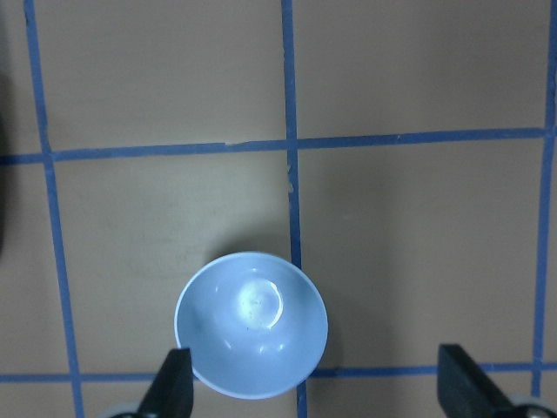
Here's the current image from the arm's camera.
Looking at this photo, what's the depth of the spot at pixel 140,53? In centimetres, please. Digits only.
37.9
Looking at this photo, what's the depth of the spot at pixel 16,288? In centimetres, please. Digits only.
42.2
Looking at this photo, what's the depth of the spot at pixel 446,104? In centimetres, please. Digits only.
37.7
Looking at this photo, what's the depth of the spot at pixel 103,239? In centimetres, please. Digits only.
41.0
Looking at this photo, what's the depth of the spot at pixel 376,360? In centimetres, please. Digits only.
42.2
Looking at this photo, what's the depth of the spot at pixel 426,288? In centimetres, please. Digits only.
40.6
